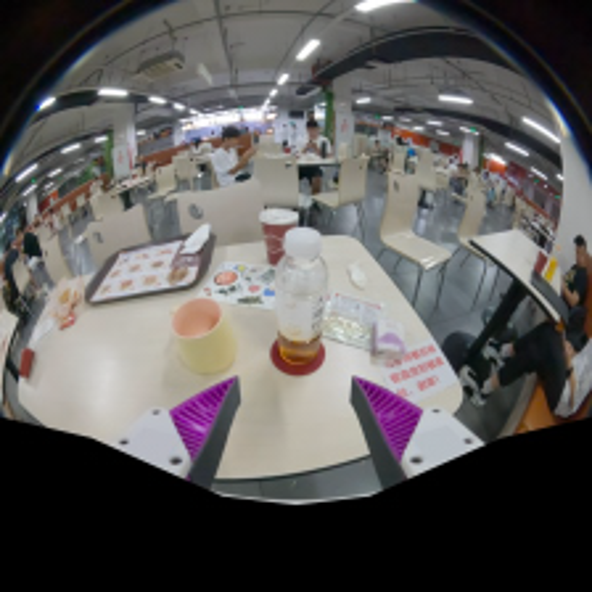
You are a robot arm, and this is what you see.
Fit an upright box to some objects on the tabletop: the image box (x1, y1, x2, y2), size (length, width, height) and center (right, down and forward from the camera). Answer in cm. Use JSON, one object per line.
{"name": "yellow cup", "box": [172, 299, 238, 375], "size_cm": [9.4, 9.0, 9.1], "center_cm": [-14.2, 6.6, 33.9]}

